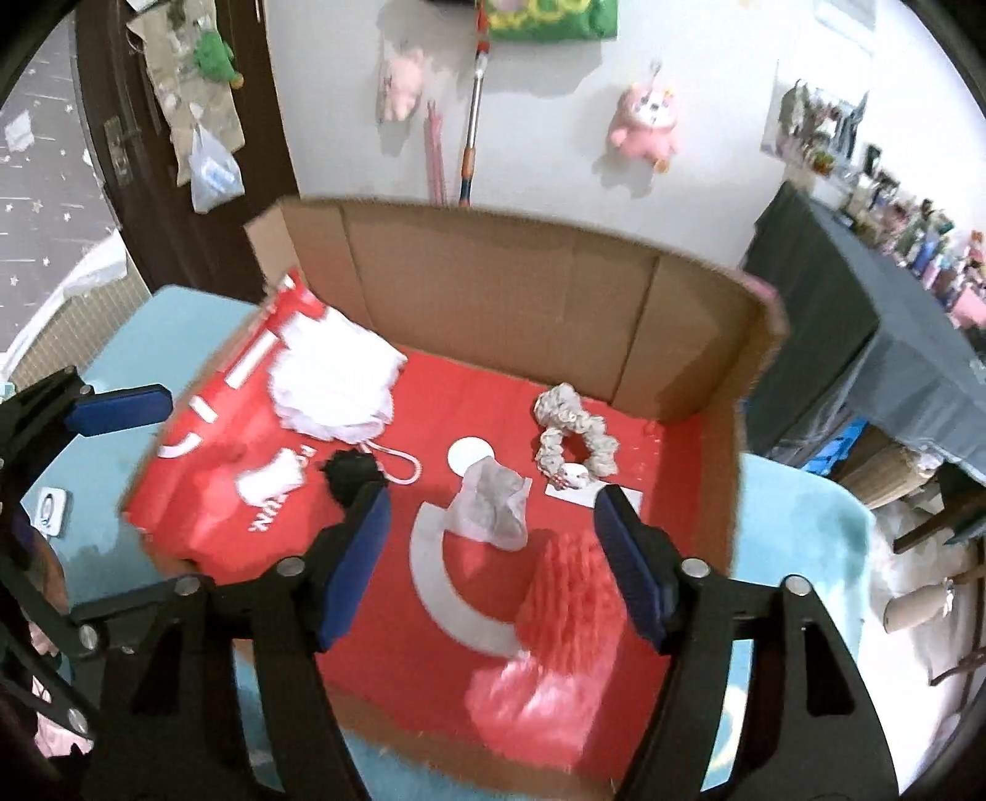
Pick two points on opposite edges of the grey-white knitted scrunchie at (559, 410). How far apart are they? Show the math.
Physical span ≈ 4.8 cm
Edges: (537, 451), (604, 421)
Span in the image = √((604 − 537)² + (451 − 421)²) = 73 px
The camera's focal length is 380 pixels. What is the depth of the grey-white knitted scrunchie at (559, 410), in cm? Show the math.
Distance = focal length × physical span ÷ span in the image = 380 × 4.8 ÷ 73 = 25.0 cm
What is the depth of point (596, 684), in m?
0.163
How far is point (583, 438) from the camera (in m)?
0.235
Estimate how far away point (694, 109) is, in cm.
69.0
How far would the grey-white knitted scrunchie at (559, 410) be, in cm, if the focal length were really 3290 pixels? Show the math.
Distance = focal length × physical span ÷ span in the image = 3290 × 4.8 ÷ 73 = 216.3 cm
